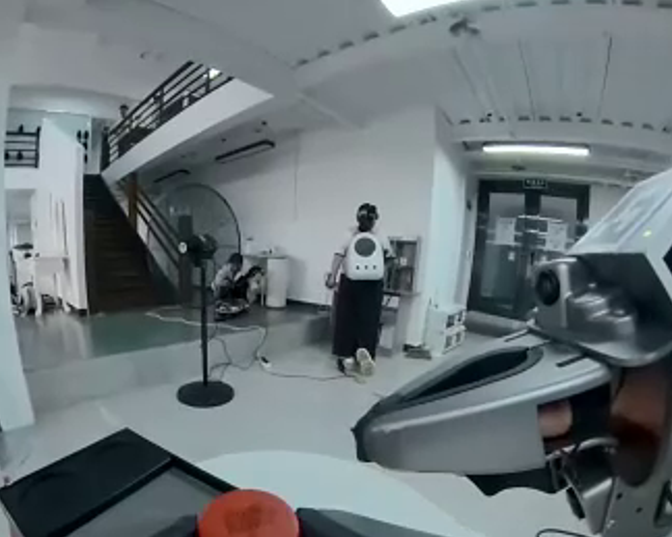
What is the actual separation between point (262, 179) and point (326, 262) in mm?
1742

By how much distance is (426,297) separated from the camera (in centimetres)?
380.9

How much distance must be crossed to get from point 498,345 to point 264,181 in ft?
16.57

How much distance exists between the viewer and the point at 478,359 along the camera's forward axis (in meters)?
0.16

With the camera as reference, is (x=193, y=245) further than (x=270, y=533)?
Yes

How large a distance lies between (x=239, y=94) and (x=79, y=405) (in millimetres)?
3506

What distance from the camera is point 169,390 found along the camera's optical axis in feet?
6.46

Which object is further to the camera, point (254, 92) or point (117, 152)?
point (117, 152)

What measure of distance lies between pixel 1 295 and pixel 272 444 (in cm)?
178.5

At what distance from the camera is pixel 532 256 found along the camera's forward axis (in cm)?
551.0

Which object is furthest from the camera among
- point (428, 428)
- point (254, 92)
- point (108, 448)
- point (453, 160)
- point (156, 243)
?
point (156, 243)

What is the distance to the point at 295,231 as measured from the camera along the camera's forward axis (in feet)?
15.12

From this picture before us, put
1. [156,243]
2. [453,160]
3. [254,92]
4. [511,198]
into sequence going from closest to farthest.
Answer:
[254,92] < [453,160] < [156,243] < [511,198]

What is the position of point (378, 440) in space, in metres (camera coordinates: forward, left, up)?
(0.127, -0.022, -0.075)

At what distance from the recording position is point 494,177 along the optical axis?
19.046ft

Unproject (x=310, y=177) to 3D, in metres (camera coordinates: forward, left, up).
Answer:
(4.470, 0.329, 1.274)

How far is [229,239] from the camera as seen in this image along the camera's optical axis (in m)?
5.23

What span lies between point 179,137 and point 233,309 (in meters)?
2.59

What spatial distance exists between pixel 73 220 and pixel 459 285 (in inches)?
228.64

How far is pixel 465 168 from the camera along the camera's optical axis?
498.9 cm

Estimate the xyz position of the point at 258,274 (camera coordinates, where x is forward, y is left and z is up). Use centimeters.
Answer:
(449.6, 111.2, -6.7)

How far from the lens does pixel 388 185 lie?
392.4 centimetres

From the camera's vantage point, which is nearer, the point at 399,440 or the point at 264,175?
the point at 399,440
